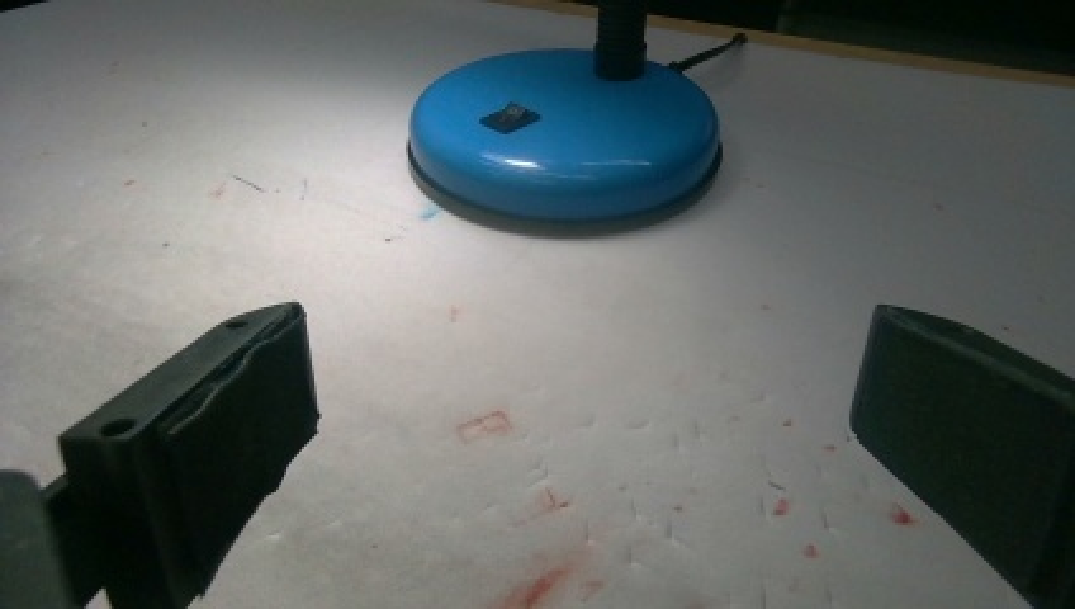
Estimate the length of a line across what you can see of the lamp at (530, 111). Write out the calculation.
Actual size: about 13.2 cm
Opposite edges: (411, 111), (716, 111)
Apparent size = 716 - 411 = 305 px
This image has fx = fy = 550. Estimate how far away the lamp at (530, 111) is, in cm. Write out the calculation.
Distance = focal length * actual size / apparent size = 550 * 13.2 / 305 = 23.8 cm
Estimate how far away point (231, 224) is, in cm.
21.9
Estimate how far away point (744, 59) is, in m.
0.353
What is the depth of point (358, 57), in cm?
35.9
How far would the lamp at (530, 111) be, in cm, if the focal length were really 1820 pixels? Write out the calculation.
Distance = focal length * actual size / apparent size = 1820 * 13.2 / 305 = 78.8 cm
